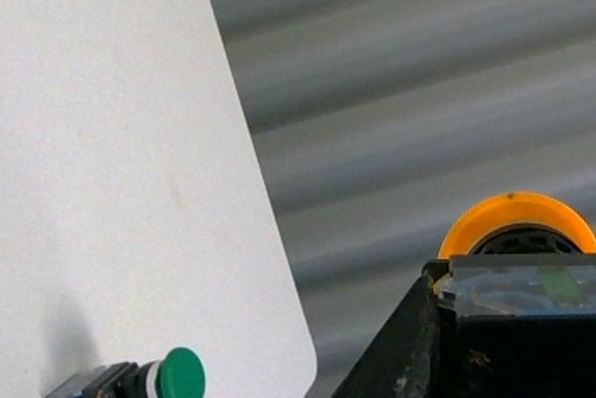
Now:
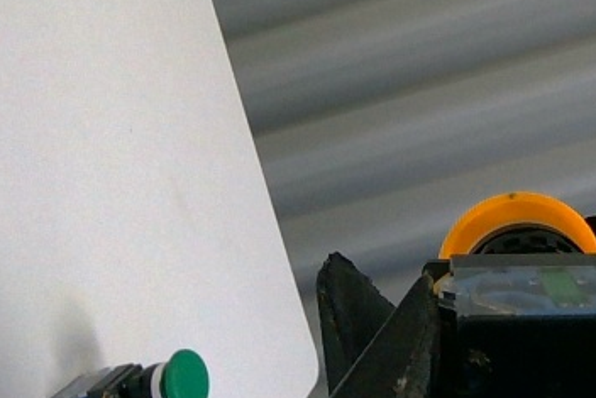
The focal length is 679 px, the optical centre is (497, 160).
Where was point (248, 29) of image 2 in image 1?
[245, 26]
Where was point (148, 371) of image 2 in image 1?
[143, 370]
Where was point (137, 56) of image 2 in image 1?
[133, 52]
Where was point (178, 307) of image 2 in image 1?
[175, 304]
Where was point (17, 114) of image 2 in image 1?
[11, 110]
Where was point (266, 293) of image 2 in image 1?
[264, 291]
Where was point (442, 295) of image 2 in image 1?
on the gripper
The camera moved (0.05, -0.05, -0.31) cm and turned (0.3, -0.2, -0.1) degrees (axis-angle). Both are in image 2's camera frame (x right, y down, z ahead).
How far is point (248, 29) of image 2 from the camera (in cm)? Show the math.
Match in image 1: (245, 26)
Lens distortion: small
Without the rotation = (245, 26) rotated by (-0.3, 0.2, 0.1) degrees = (248, 29)
Parallax in x = 248 - 248 = 0 px, too small to triangulate
Estimated depth: about 83.9 cm
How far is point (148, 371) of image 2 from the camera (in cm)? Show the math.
Match in image 1: (143, 370)
Lens distortion: small
Without the rotation = (143, 370) rotated by (-0.3, 0.2, 0.1) degrees = (145, 373)
Parallax in x = 145 - 148 = -3 px, too small to triangulate
Estimated depth: about 37.6 cm
